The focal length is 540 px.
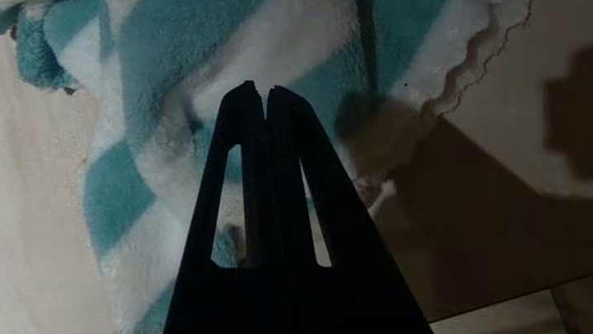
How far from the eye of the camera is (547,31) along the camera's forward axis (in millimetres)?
204

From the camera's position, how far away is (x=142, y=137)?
178 millimetres

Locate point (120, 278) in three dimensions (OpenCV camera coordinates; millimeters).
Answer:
(-68, 43, 200)

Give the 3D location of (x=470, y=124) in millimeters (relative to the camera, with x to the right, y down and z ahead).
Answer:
(65, -16, 210)

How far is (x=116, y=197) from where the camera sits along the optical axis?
199 mm

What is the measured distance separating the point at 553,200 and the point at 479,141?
3.3 centimetres

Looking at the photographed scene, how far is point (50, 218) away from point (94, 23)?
0.098 meters

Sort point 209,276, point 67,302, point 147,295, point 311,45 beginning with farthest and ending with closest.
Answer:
point 67,302, point 147,295, point 311,45, point 209,276

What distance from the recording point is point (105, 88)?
0.183 m

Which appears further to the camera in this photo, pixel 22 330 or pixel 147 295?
pixel 22 330

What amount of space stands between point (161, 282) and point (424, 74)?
0.402ft

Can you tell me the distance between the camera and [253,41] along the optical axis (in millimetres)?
163

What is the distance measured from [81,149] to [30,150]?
0.027 meters

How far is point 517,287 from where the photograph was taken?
8.36 inches

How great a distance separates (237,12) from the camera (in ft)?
0.515

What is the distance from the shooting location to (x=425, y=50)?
0.188 meters

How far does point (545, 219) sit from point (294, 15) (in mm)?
122

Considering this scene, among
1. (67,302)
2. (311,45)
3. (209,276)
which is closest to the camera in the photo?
(209,276)

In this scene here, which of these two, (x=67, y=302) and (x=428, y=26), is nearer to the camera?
(x=428, y=26)

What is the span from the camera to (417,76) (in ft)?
0.620

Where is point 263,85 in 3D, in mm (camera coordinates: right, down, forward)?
(-11, -26, 171)

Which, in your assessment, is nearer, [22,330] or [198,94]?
[198,94]

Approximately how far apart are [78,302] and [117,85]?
0.117 metres
